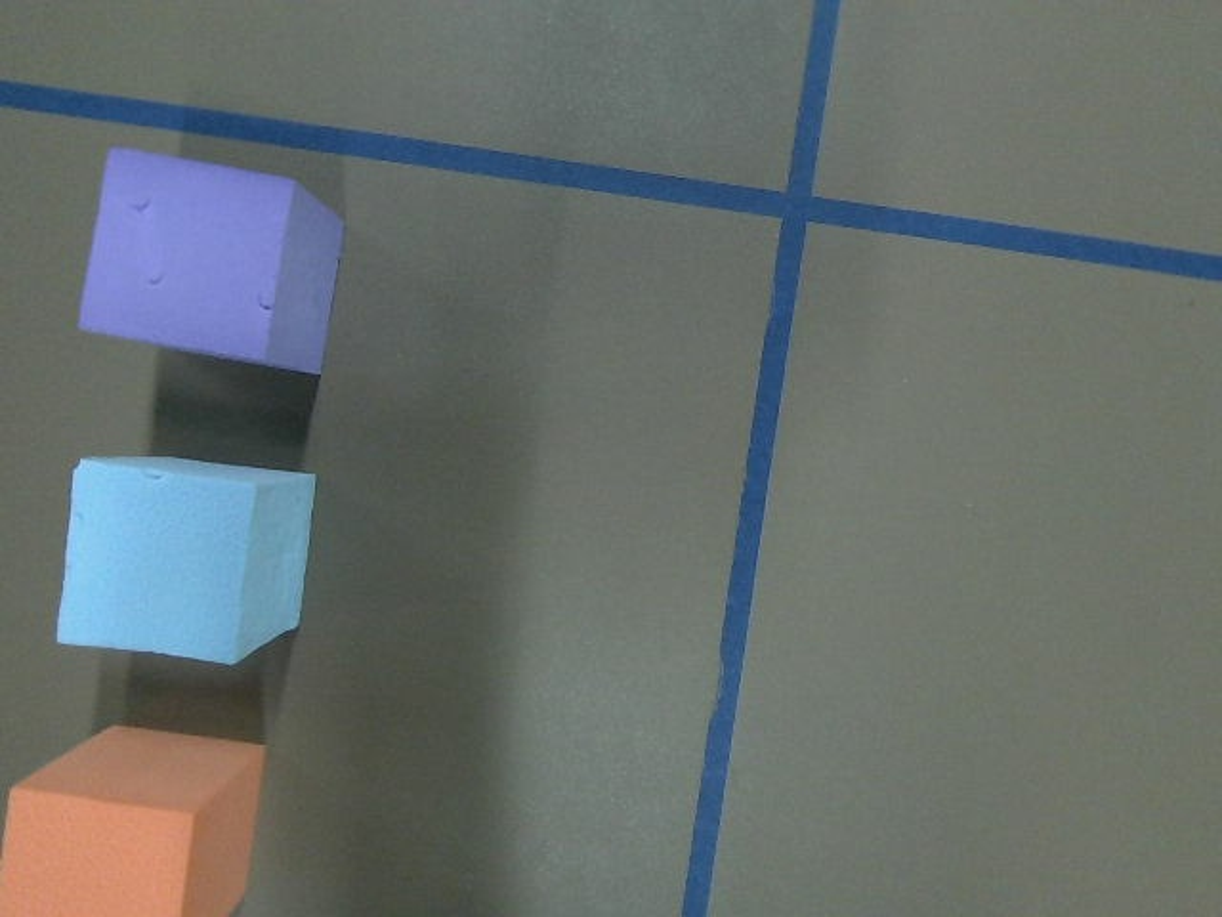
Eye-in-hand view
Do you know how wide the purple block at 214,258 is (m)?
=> 0.081 m
